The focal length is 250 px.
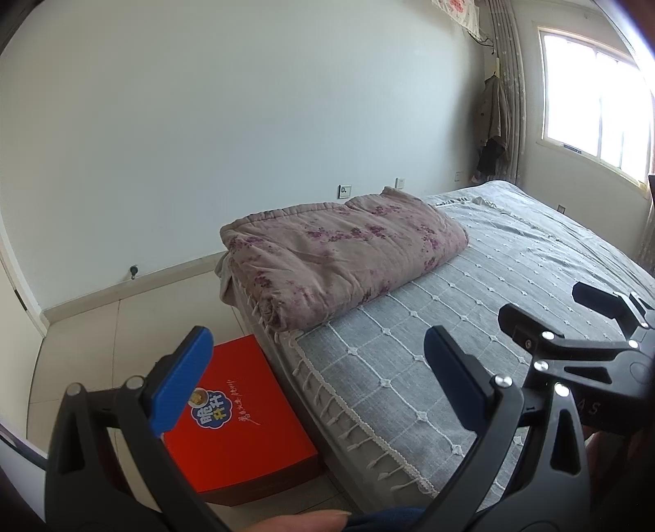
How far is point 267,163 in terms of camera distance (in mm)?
1203

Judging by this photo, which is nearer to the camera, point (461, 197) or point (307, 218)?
point (307, 218)

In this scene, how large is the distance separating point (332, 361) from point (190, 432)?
0.30 meters

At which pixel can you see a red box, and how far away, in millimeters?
(237, 417), 375 millimeters

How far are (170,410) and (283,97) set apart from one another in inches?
51.98

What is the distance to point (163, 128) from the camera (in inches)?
33.40

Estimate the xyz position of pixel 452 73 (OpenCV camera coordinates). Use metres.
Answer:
(1.157, -1.599, 1.491)

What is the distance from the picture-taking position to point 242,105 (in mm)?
986

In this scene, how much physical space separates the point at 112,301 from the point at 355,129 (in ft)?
5.57

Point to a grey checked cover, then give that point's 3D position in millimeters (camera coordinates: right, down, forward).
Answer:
(470, 327), at (279, 126, 386)

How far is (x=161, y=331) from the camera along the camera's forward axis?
920mm

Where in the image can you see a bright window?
[594, 107]

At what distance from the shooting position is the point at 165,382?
6.9 cm

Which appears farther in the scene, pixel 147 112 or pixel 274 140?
pixel 274 140

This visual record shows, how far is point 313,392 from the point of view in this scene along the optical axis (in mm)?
351

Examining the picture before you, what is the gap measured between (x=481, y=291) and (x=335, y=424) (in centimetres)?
41.5

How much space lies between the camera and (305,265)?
1.425 ft

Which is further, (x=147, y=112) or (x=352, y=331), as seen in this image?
(x=147, y=112)

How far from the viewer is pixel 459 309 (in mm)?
429

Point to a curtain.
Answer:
[514, 102]

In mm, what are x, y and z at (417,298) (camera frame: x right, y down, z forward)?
(192, 76, 456)
